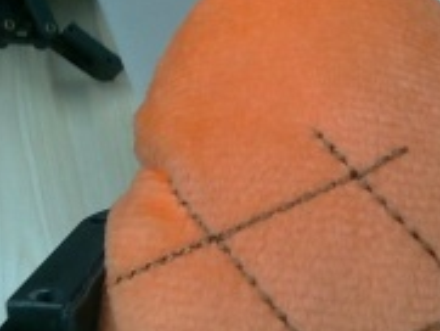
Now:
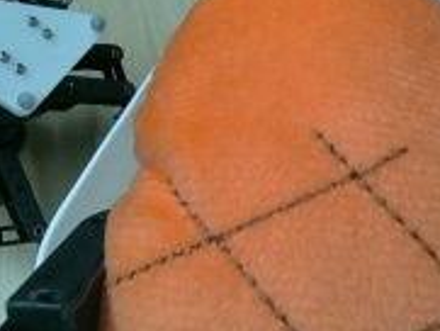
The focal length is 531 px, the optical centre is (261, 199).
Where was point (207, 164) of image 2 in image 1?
moved
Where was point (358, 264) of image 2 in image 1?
moved
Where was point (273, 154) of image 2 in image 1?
moved
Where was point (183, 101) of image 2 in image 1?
moved
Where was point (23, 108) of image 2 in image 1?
out of view
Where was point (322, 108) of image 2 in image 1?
moved
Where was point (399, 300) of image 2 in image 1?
moved
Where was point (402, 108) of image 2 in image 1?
moved
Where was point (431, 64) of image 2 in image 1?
moved
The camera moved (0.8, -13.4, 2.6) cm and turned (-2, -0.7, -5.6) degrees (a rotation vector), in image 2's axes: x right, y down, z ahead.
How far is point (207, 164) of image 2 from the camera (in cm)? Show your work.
In image 1: it moved, so can't triangulate
Estimated depth: about 7.1 cm
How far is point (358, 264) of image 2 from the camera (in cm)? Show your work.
In image 1: it moved, so can't triangulate
Estimated depth: about 6.6 cm
